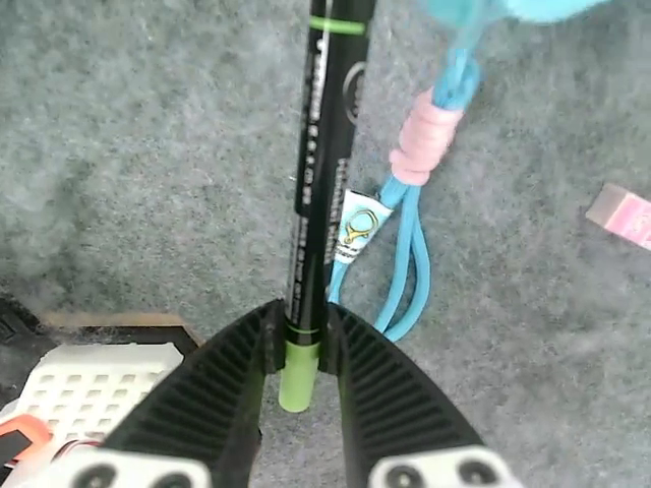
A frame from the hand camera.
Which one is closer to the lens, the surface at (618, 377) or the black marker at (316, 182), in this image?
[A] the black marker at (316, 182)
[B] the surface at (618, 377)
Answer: [A] the black marker at (316, 182)
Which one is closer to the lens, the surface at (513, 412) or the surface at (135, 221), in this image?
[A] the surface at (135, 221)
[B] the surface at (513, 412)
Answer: [A] the surface at (135, 221)
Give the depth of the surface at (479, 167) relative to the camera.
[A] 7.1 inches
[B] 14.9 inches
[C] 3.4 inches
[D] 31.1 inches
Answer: [A] 7.1 inches
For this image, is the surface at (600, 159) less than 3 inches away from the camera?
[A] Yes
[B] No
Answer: [B] No
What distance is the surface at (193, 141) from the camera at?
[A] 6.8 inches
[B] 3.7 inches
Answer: [A] 6.8 inches
